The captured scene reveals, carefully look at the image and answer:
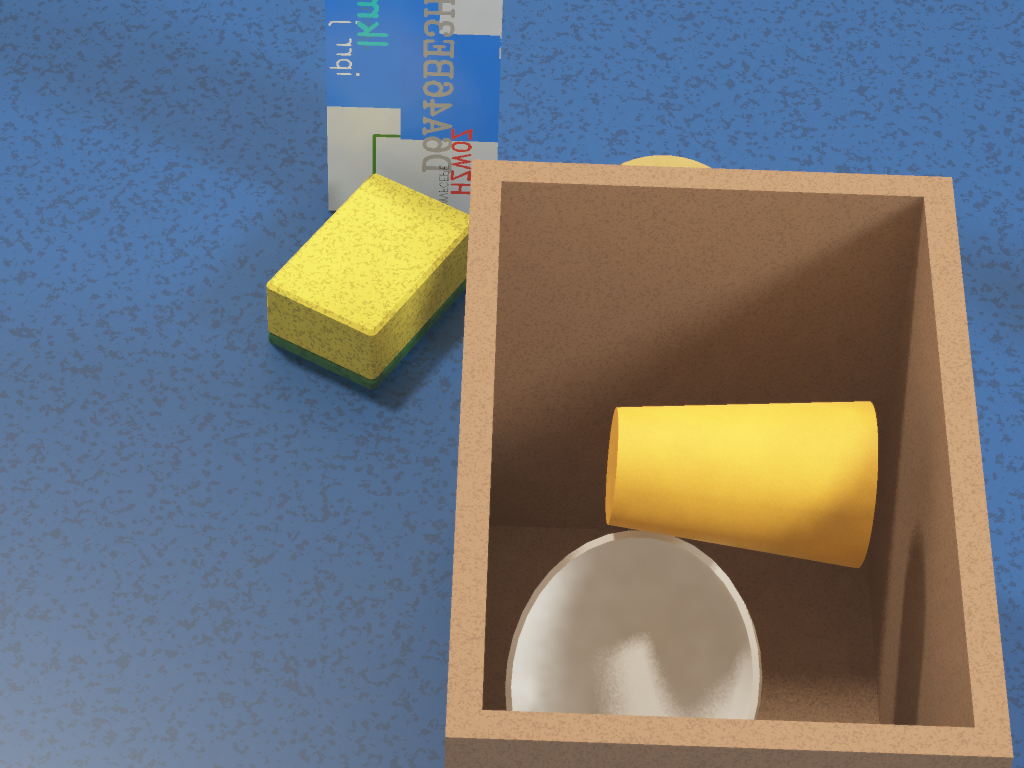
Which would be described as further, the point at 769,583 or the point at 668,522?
the point at 769,583

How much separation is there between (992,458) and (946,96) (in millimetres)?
260

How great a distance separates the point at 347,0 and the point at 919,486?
1.309ft

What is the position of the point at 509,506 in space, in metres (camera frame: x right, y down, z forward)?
(-0.001, 0.056, 1.468)

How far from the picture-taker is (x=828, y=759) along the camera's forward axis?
112.7 cm

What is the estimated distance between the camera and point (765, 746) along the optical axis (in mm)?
1124

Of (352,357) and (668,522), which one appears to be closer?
(668,522)

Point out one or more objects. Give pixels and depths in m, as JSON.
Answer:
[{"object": "sponge", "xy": [370, 281], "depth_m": 1.533}, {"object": "cup", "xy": [749, 476], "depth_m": 1.255}]

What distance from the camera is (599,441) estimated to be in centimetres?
143.5

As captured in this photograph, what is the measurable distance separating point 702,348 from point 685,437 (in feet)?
0.445

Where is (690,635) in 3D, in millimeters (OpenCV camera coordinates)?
(73, 102, 1300)

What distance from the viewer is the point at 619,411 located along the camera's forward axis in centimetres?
127.2

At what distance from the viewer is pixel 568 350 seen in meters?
1.393

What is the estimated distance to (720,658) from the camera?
1290mm

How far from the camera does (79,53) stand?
1702 millimetres

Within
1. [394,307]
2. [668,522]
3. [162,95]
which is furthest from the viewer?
[162,95]

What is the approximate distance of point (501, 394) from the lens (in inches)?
55.67
